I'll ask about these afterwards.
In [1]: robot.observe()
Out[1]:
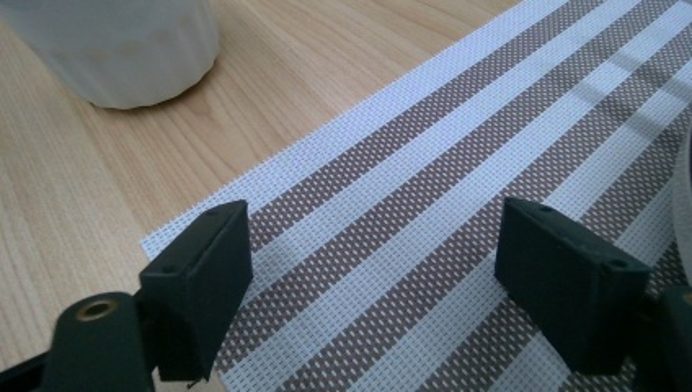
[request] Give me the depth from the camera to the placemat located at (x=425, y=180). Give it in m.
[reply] about 0.119 metres
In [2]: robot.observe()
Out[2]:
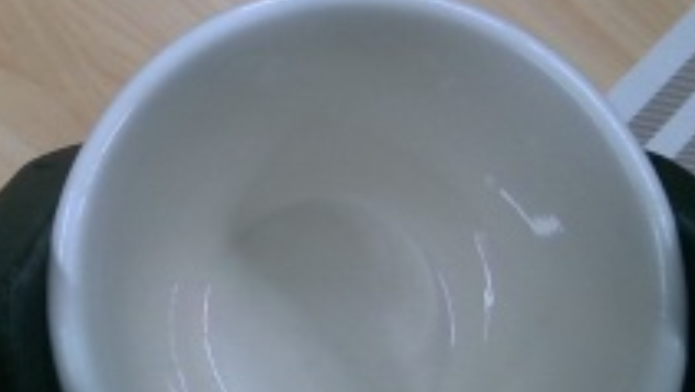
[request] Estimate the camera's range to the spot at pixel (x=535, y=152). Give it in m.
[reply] about 0.089 metres
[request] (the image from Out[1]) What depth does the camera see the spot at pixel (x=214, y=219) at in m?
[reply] about 0.076 metres
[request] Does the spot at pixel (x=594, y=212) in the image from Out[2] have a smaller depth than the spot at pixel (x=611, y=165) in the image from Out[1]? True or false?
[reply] true
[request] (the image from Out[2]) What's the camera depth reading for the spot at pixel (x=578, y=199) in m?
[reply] about 0.087 metres
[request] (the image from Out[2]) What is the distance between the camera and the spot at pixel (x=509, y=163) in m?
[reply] about 0.091 metres
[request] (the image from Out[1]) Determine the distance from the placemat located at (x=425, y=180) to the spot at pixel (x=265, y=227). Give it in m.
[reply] about 0.055 metres
